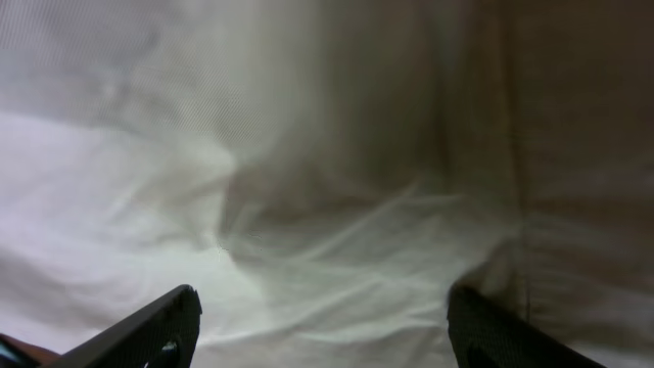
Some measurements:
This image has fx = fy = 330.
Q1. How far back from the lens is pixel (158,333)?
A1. It's about 7.2 cm away.

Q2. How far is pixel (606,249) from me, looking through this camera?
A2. Maybe 7.4 cm.

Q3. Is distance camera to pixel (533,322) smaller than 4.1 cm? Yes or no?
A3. no

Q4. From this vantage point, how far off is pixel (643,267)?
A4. Depth: 7.3 cm.

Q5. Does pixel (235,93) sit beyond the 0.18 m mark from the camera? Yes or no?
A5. no

